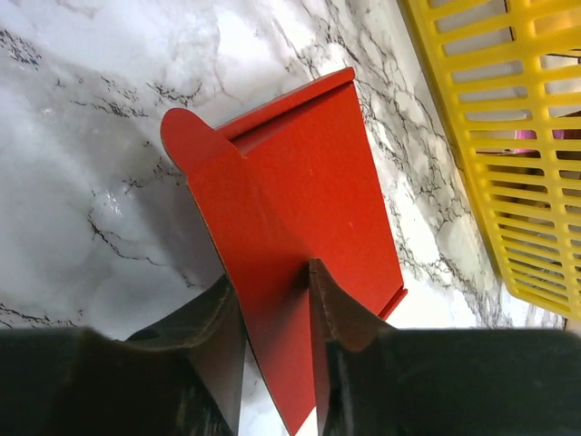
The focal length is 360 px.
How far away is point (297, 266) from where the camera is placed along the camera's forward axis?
5.54 inches

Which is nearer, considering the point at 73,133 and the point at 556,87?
the point at 73,133

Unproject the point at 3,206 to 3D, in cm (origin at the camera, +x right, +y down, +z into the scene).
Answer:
(-9.3, -0.4, 11.3)

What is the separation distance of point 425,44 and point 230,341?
0.207m

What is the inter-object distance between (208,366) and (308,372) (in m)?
0.095

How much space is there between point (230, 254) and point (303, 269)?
0.038 m

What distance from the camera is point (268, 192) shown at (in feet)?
0.417

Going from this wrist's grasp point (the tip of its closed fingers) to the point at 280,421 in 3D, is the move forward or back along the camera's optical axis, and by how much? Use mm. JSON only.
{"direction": "forward", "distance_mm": 48}

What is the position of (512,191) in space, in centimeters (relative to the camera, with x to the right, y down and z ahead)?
(15.4, -2.0, 24.9)

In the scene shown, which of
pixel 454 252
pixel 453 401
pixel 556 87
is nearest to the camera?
pixel 453 401

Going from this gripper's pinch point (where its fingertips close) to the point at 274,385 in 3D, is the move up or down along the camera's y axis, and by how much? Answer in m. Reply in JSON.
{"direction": "down", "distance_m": 0.046}

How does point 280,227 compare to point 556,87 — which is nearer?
point 280,227

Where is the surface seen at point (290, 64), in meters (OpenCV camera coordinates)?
(-0.001, -0.075, 0.171)

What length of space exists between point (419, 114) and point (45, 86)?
0.682ft

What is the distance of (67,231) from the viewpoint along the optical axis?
124 millimetres

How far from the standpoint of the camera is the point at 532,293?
0.317 metres

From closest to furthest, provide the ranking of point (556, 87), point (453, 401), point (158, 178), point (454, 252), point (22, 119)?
point (453, 401), point (22, 119), point (158, 178), point (556, 87), point (454, 252)

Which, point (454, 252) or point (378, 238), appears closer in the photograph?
point (378, 238)

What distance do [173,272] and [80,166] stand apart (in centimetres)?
5.4

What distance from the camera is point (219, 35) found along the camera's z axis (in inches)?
5.82

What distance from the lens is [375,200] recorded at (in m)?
0.177

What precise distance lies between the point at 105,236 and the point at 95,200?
14 millimetres

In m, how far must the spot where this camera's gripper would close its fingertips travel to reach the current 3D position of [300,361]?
0.041

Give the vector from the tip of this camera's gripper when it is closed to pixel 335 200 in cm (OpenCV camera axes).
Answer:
(2.4, -2.8, 0.5)

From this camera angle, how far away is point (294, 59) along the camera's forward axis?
6.77 inches

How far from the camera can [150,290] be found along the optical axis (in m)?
0.144

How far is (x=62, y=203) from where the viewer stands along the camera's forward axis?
0.122 meters
